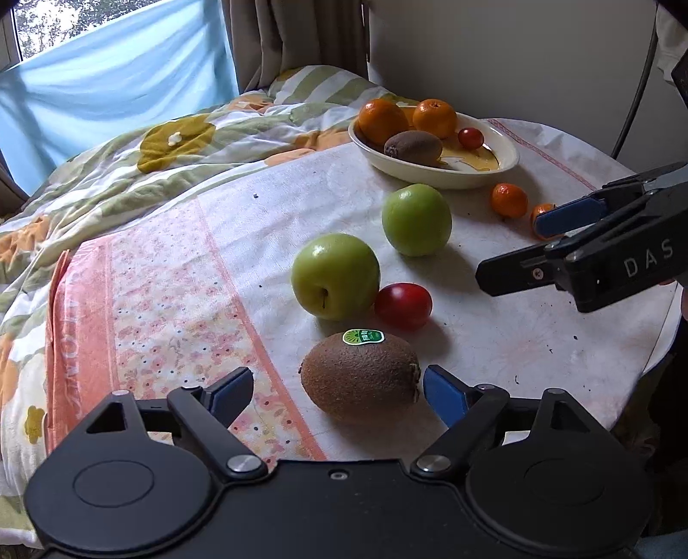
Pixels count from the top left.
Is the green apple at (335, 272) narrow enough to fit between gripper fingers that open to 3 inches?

yes

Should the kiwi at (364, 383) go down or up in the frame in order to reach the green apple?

up

